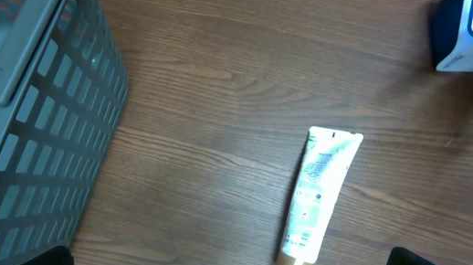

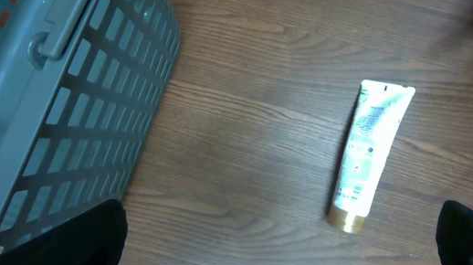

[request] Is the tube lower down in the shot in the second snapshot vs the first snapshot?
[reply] No
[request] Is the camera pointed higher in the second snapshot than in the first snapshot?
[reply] No
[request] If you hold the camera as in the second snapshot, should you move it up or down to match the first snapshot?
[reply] Up
